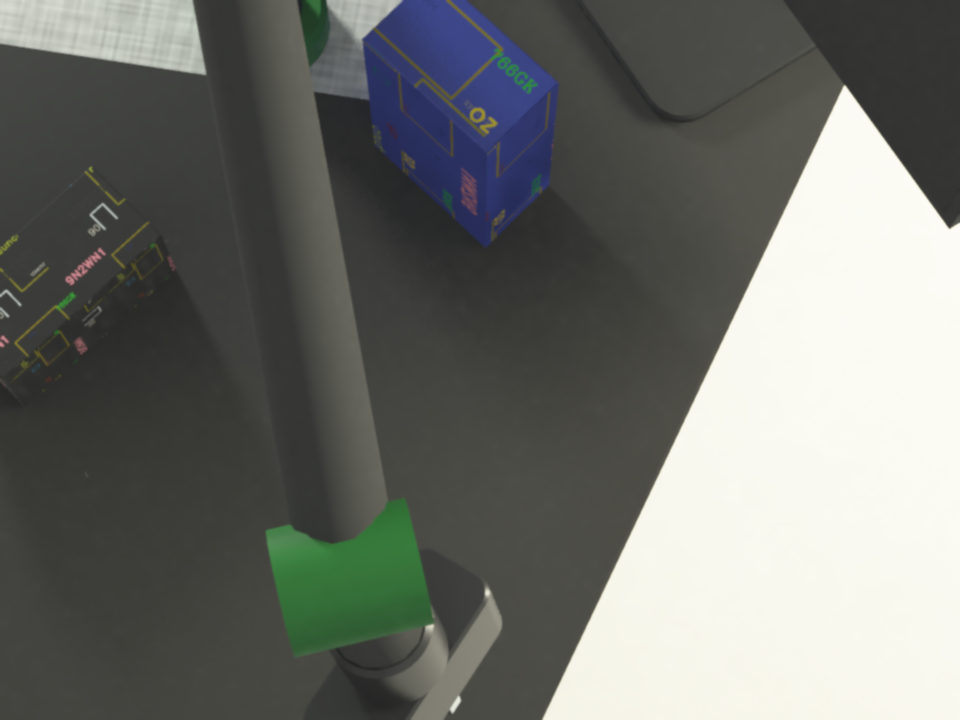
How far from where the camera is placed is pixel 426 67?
4.240 ft

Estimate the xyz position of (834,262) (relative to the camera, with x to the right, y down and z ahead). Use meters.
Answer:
(0.366, -0.101, 2.391)

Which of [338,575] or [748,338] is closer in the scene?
[338,575]

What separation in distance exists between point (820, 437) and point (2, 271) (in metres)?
1.166

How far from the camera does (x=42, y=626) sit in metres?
1.389

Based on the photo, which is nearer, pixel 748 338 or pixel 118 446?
pixel 118 446

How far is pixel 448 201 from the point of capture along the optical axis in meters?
1.431

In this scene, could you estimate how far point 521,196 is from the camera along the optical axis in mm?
1424

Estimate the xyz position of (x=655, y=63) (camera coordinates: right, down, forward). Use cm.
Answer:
(11.2, -18.9, 147.1)

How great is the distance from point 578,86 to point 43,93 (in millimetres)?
341

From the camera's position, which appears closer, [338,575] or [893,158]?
[338,575]

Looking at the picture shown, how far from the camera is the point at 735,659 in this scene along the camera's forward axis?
2.287m

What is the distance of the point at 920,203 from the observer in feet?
7.899

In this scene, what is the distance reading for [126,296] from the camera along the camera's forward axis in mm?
1411

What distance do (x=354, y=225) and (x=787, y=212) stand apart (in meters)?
1.034

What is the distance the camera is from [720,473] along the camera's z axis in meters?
2.334

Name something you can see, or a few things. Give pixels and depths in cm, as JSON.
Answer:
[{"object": "box", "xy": [461, 111], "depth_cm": 128.6}]

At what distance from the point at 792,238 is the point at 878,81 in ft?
3.537
